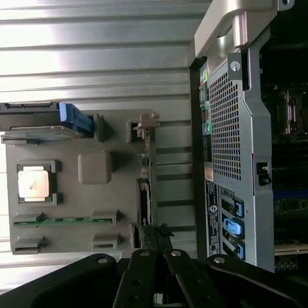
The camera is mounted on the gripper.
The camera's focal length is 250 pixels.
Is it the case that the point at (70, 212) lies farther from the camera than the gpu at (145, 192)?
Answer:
Yep
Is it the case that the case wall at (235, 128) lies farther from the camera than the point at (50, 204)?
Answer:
Nope
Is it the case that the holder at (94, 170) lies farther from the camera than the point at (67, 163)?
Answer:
Nope
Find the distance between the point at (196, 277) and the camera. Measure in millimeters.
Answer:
87 mm.
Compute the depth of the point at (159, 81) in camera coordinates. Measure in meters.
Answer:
Its depth is about 0.377 m.
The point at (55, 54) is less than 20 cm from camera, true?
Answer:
Nope
